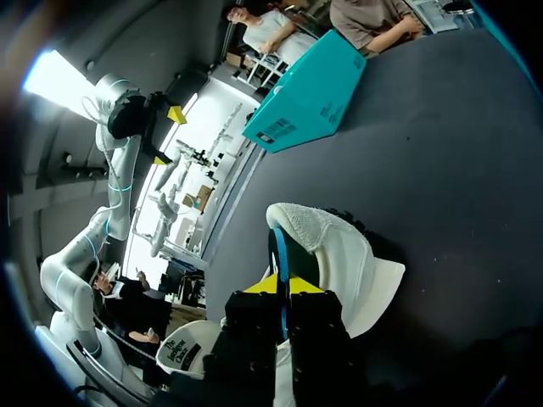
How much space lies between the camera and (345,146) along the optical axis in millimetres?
280

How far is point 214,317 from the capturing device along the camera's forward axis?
17.90 inches

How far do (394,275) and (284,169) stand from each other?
39.4 centimetres

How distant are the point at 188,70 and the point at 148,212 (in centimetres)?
408.5

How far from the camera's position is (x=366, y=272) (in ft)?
0.337

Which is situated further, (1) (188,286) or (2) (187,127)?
(2) (187,127)

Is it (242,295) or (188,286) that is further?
(188,286)

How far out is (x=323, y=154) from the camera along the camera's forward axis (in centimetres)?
33.1

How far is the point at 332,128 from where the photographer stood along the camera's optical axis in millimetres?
319

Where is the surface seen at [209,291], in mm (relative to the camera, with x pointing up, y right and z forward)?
(-328, -298, 609)

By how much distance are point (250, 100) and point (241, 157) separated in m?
3.701

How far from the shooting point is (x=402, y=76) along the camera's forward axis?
0.204 metres

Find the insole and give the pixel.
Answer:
(277, 251)

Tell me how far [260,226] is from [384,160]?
1.076 feet

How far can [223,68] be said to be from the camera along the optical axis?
145.77 inches

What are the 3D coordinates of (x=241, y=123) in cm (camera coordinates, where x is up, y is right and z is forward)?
(225.2, -115.0, 422.6)

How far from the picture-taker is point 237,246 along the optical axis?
52.8 cm

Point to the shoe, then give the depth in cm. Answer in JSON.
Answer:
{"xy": [348, 254], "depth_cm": 10.3}
